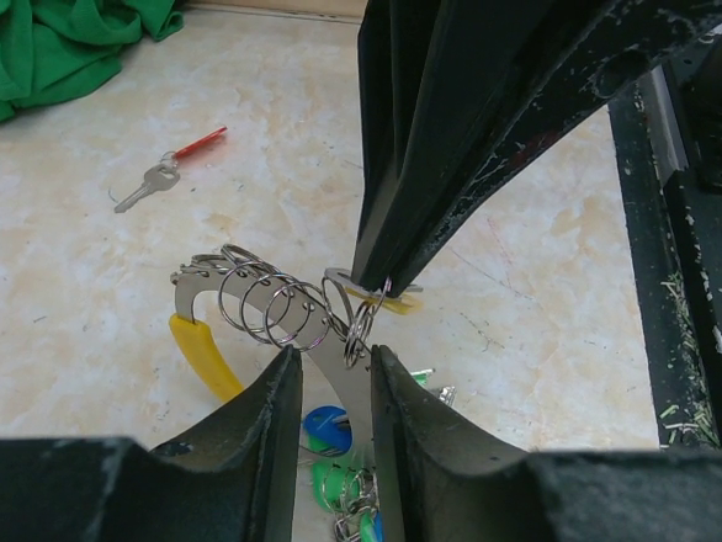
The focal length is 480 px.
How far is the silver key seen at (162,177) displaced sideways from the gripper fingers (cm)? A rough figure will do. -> It's 13 cm to the left.
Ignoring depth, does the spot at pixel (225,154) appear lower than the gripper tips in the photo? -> No.
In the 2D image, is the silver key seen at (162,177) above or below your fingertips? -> The silver key seen at (162,177) appears above the fingertips in the 2D image.
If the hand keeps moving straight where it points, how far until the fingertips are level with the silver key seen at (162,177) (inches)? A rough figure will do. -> Estimated 8 in.
